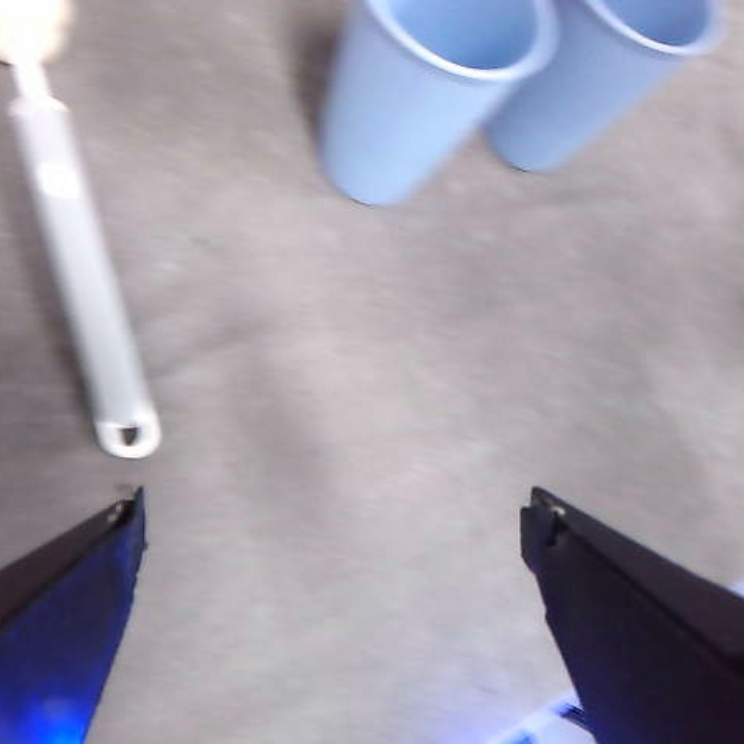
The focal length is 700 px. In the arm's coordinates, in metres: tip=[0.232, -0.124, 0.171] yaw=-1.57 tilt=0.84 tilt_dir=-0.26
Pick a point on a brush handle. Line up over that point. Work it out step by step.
Brush handle: pixel (126, 419)
Spot straight below the gripper: (221, 619)
Gap right in the image: about -0.045 m
Gap up in the image: about 0.076 m
Image right, in the arm's axes = (cos(yaw), sin(yaw)) = (cos(-1.57), sin(-1.57)) = (0.001, -1.000)
Image up, in the arm's axes = (-sin(yaw), cos(yaw)) = (1.000, 0.001)
Move = gap right * image right + gap up * image up = -0.045 * (0.001, -1.000) + 0.076 * (1.000, 0.001) = (0.076, 0.045) m
Target = tip + move = (0.232, -0.124) + (0.076, 0.045) = (0.308, -0.079) m
Length of the move = sqrt(0.076^2 + 0.045^2) = 0.088 m
Lined up already (within 0.02 m)? 0.088 >= 0.02, so no
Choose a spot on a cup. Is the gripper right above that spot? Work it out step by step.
Cup: pixel (425, 68)
Spot straight below the gripper: (221, 619)
Gap right in the image: about 0.053 m
Gap up in the image: about 0.193 m
Image right, in the arm's axes = (cos(yaw), sin(yaw)) = (cos(-1.57), sin(-1.57)) = (0.001, -1.000)
Image up, in the arm's axes = (-sin(yaw), cos(yaw)) = (1.000, 0.001)
Move = gap right * image right + gap up * image up = 0.053 * (0.001, -1.000) + 0.193 * (1.000, 0.001) = (0.193, -0.053) m
Target = tip + move = (0.232, -0.124) + (0.193, -0.053) = (0.425, -0.177) m
Length of the move = sqrt(0.193^2 + (-0.053)^2) = 0.200 m
Lined up (within 0.02 m)? 0.200 >= 0.02, so no
